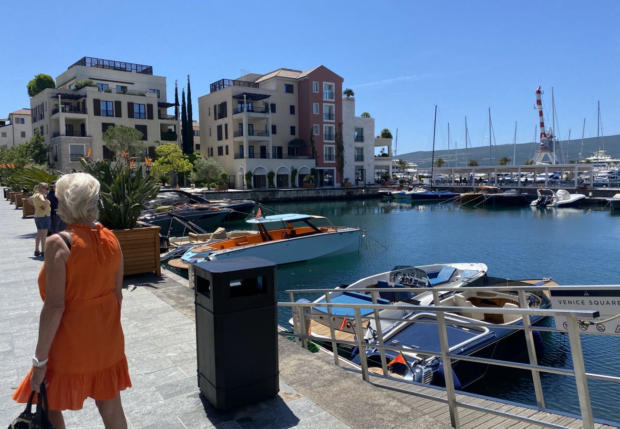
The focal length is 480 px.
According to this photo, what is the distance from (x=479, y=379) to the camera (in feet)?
29.8

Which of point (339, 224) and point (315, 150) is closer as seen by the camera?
point (339, 224)

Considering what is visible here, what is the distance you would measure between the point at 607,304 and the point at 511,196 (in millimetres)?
59377

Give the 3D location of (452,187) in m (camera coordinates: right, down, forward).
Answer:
(21.45, -4.12, 71.50)

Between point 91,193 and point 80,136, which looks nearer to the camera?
point 91,193

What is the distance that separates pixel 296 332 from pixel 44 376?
629 cm

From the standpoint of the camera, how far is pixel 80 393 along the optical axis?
2.98 metres

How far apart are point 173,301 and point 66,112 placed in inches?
2068

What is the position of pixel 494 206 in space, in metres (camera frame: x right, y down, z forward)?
(22.41, -0.96, 57.91)

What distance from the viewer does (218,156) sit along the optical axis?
62.7 meters

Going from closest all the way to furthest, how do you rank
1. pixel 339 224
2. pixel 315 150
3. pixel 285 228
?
pixel 285 228, pixel 339 224, pixel 315 150

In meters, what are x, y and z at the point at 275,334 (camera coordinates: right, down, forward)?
(-0.30, 1.05, 4.17)

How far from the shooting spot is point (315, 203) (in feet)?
188

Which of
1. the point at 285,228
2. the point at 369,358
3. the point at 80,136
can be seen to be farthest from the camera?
the point at 80,136

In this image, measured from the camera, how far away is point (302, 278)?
1898 cm

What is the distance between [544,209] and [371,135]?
26626 mm

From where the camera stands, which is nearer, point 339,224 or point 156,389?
point 156,389

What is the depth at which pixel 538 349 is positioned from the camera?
33.4 feet

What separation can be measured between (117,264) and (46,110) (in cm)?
6223

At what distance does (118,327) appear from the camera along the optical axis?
3193mm

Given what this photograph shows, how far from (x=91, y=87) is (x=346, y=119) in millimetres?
32618

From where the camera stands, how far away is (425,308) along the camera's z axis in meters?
4.20

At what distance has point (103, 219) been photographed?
9.92 meters
